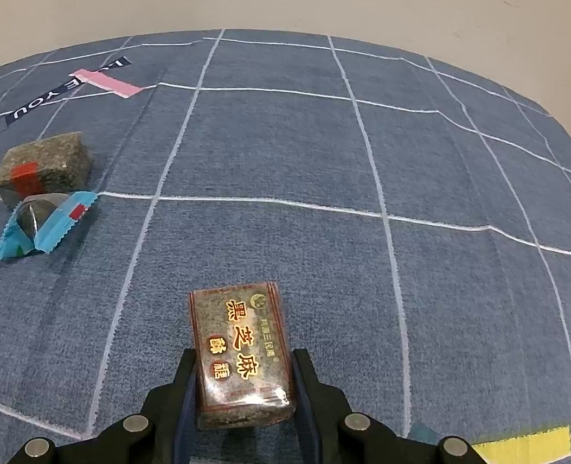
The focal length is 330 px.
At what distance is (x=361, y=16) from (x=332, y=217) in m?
0.317

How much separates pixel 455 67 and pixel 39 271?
0.489m

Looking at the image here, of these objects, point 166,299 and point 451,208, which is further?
point 451,208

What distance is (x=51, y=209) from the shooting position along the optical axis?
13.4 centimetres

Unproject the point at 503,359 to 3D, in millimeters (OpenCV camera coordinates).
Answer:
(112, 58, 133)

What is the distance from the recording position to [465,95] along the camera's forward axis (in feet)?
1.029

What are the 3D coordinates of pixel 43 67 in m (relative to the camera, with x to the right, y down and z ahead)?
(-0.293, -0.225, 0.306)

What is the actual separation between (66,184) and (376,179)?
181mm

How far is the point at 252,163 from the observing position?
195mm

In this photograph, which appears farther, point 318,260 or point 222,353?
point 318,260

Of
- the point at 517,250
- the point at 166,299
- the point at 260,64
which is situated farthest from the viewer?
the point at 260,64

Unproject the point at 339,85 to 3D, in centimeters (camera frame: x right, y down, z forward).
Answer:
(4.9, -12.9, 27.3)

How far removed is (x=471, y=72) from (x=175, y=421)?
1.636ft

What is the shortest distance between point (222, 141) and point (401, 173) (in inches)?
4.55

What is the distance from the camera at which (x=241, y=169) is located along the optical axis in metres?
0.191

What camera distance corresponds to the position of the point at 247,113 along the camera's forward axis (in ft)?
0.757

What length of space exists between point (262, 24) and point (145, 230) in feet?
1.074

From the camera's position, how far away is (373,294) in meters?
0.148

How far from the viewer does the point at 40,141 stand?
163 millimetres

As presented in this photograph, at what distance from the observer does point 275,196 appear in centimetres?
17.9

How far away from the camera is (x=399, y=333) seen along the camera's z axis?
0.137 metres

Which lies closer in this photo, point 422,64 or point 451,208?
point 451,208

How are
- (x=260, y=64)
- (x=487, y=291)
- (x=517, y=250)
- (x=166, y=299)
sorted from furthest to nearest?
1. (x=260, y=64)
2. (x=517, y=250)
3. (x=487, y=291)
4. (x=166, y=299)
